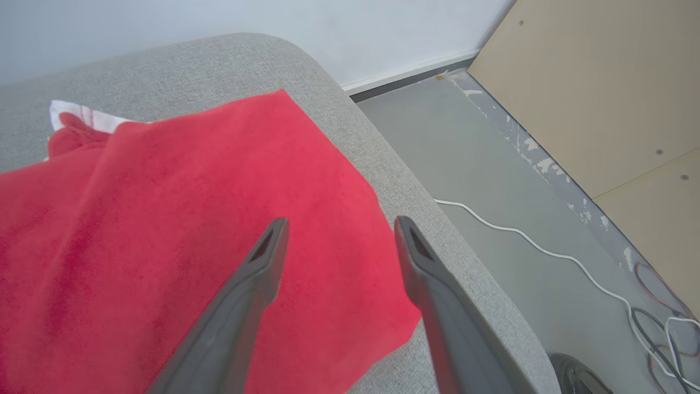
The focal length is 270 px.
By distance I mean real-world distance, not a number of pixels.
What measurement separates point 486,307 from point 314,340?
14.2 centimetres

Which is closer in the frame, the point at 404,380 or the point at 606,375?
the point at 404,380

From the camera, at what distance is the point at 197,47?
0.25 meters

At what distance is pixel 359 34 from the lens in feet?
1.66

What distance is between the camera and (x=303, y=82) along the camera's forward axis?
0.879 ft

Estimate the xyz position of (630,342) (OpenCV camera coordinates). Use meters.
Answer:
(0.778, 0.348, 0.709)

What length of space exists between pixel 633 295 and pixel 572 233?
0.25 meters

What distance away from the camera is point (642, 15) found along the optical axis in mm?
582

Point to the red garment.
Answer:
(164,218)

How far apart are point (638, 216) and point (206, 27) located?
1.27 m

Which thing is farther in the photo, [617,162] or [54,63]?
[617,162]

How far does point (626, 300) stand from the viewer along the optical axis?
77.3cm

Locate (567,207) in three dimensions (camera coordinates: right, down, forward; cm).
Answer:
(69.2, -3.3, 84.8)

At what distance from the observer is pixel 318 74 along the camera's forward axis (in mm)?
285

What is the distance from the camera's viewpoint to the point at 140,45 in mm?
328

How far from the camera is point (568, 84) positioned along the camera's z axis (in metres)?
0.76

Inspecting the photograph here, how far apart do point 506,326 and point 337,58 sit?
1.724 ft

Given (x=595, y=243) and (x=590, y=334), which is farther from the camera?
(x=595, y=243)
